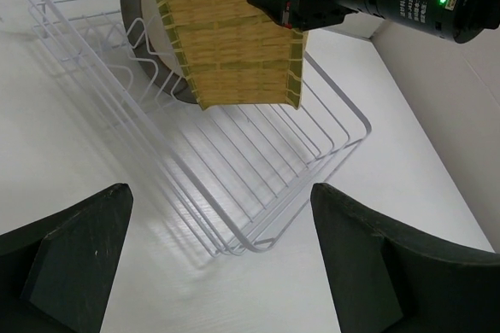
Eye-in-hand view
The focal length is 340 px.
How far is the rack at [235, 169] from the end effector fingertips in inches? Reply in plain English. The gap between the jaw tips and the rack is about 13.0 inches.
